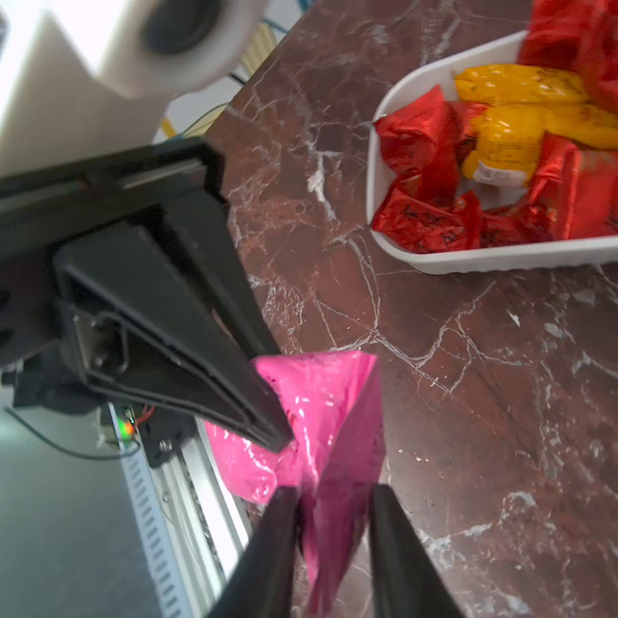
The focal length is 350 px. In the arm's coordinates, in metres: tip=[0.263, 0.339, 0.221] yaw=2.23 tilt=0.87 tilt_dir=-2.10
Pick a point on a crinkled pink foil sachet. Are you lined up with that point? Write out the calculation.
Crinkled pink foil sachet: at (327, 396)
Where the gripper would land if lowered straight down: (333, 502)
Gap right in the image: about 0.003 m
Gap up in the image: about 0.025 m
Image right, in the arm's axes = (cos(yaw), sin(yaw)) = (cos(2.23), sin(2.23)) = (-0.612, 0.790)
Image up, in the arm's axes = (-sin(yaw), cos(yaw)) = (-0.790, -0.612)
Move = gap right * image right + gap up * image up = 0.003 * (-0.612, 0.790) + 0.025 * (-0.790, -0.612) = (-0.022, -0.013) m
Target = tip + move = (0.263, 0.339) + (-0.022, -0.013) = (0.241, 0.326) m
Distance to move = sqrt((-0.022)^2 + (-0.013)^2) = 0.026 m
Lined up (within 0.02 m)? 0.026 >= 0.02, so no
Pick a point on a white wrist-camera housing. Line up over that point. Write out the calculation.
White wrist-camera housing: at (123, 52)
Where the gripper would land if lowered straight down: (333, 502)
Gap right in the image: about -0.014 m
Gap up in the image: about 0.082 m
Image right, in the arm's axes = (cos(yaw), sin(yaw)) = (cos(2.23), sin(2.23)) = (-0.612, 0.790)
Image up, in the arm's axes = (-sin(yaw), cos(yaw)) = (-0.790, -0.612)
Move = gap right * image right + gap up * image up = -0.014 * (-0.612, 0.790) + 0.082 * (-0.790, -0.612) = (-0.056, -0.061) m
Target = tip + move = (0.263, 0.339) + (-0.056, -0.061) = (0.207, 0.278) m
Distance to move = sqrt((-0.056)^2 + (-0.061)^2) = 0.083 m
Lined up already (within 0.02 m)? 0.083 >= 0.02, so no
